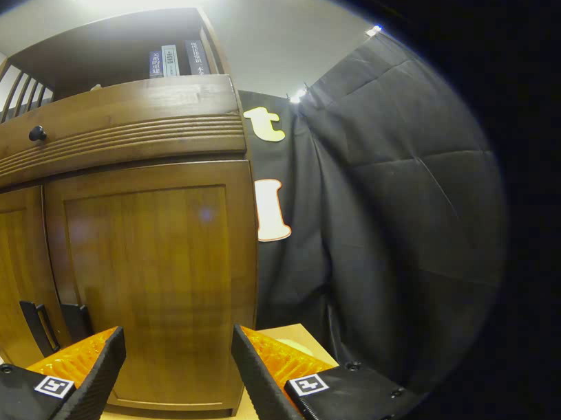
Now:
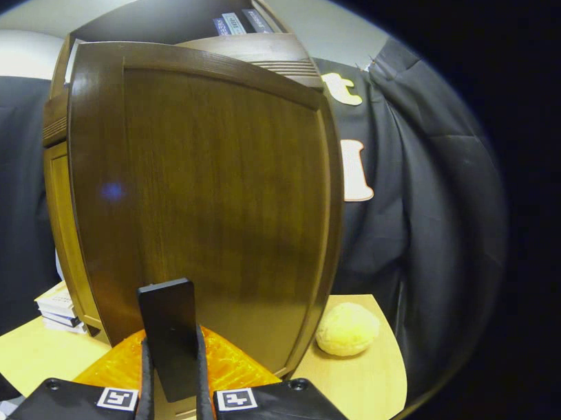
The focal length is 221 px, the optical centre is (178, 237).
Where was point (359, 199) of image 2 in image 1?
[276, 238]
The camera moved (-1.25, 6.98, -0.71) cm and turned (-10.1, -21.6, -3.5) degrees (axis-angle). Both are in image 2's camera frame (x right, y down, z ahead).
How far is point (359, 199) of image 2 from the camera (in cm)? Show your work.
Match in image 1: (276, 238)
Lens distortion: too large to triangulate
Estimated depth ≈ 64.9 cm
